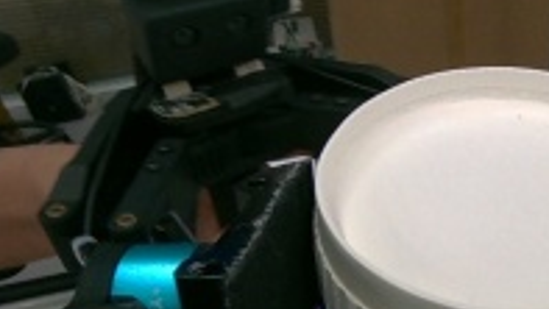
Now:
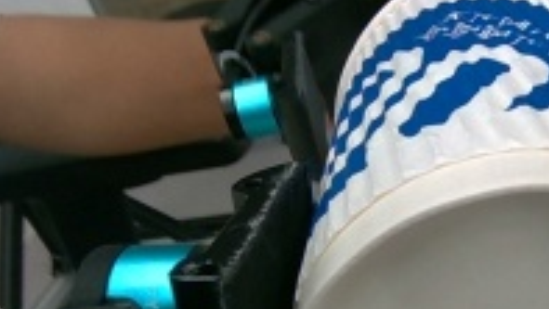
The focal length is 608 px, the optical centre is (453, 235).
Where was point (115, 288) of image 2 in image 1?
on the gripper
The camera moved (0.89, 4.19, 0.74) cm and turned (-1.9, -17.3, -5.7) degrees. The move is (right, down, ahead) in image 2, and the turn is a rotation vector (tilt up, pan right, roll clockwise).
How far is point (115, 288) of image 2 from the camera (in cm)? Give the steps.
Same point in image 1: it moves with the camera, so can't triangulate
Depth ≈ 7.7 cm
